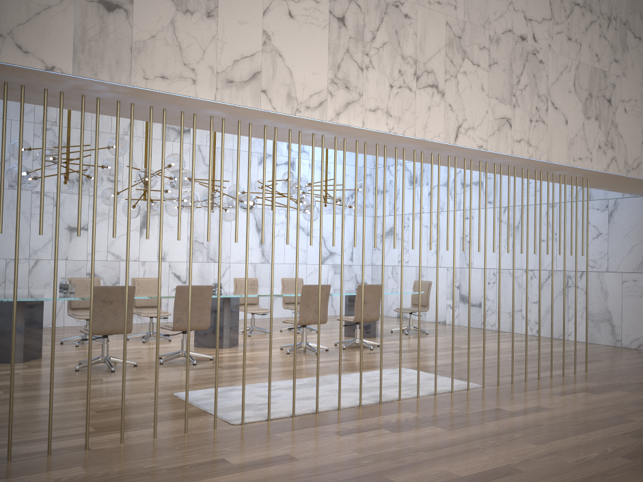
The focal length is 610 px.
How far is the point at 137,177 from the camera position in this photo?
8035mm

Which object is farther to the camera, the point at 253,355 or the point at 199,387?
the point at 253,355

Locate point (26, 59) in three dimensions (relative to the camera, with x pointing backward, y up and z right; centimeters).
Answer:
(-379, 113, -183)

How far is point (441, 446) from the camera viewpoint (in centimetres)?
439

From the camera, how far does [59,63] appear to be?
3891mm

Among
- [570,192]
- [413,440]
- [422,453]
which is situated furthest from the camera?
[570,192]

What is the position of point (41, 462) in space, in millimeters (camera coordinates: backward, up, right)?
(-3907, -1424, -1799)

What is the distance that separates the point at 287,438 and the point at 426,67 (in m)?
3.55

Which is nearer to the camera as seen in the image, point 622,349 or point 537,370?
point 537,370

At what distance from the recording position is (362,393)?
6043 millimetres

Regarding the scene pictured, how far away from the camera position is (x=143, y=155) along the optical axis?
1227 cm

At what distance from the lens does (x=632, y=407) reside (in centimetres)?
572

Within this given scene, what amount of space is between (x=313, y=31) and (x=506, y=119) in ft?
8.11

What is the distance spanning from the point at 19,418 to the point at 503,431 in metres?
3.92

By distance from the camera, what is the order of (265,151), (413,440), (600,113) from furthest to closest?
(600,113), (265,151), (413,440)

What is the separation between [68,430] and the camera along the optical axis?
4.64m

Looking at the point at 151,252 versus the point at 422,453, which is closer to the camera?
the point at 422,453

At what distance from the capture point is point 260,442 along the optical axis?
4.43m

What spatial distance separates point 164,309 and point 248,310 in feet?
8.88

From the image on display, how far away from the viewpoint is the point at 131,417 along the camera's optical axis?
504 centimetres

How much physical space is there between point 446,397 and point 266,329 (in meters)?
5.62

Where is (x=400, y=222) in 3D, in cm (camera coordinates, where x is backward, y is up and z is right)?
(-1471, 44, 193)

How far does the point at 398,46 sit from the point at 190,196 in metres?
4.12
